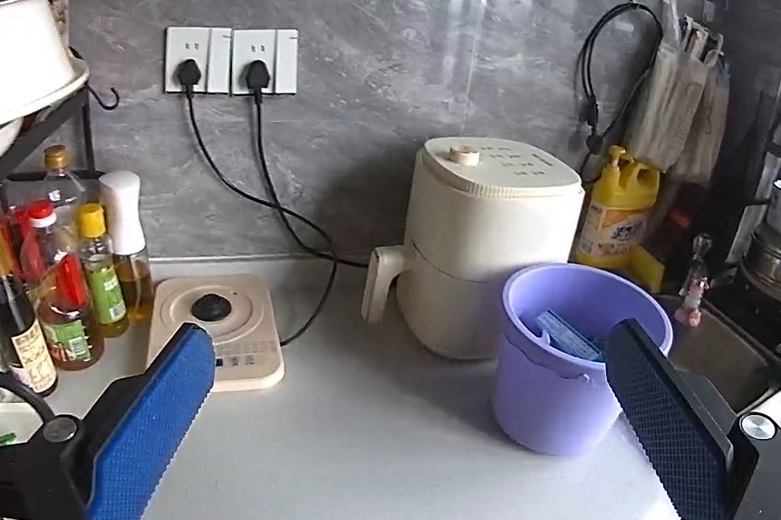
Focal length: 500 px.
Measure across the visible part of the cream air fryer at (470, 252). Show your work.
Actual size ≈ 31.0 cm
Edge pixels: (427, 347), (521, 142)
Size in pixels = √((521 − 427)² + (347 − 142)²) = 226 px
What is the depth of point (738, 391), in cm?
63.7
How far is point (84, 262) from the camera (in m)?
0.525
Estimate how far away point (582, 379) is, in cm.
40.7
